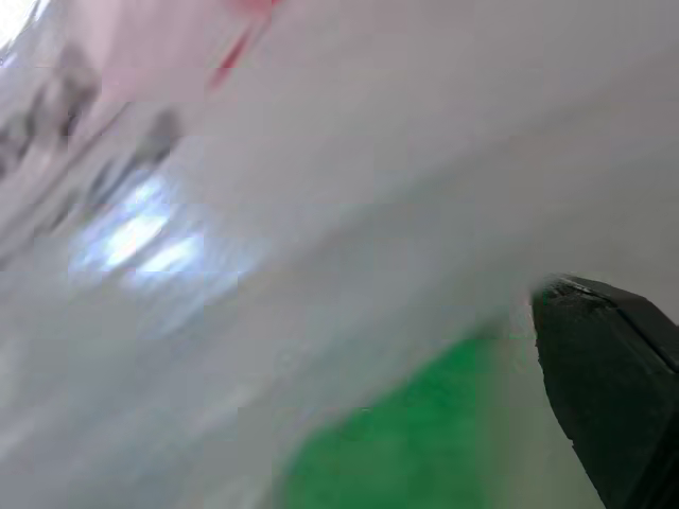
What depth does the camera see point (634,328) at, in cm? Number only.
6.8
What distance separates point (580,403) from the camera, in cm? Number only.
7.7
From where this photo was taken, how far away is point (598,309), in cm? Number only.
7.3
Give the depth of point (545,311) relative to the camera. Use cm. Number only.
9.1
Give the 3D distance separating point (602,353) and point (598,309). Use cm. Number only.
0.8
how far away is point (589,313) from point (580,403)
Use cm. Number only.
1.7
